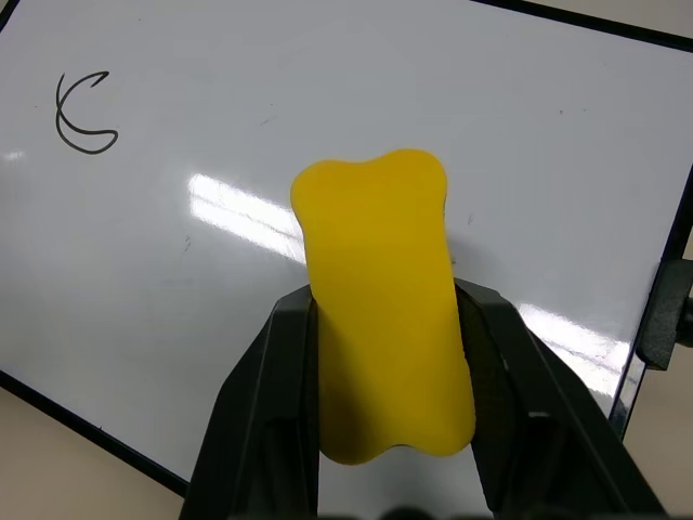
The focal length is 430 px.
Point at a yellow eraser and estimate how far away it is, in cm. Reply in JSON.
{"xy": [393, 371], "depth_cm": 8.2}
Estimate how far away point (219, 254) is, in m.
0.15
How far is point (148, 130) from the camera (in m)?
0.17
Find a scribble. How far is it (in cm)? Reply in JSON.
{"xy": [100, 76], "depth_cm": 17.5}
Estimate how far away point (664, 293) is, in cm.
12.9
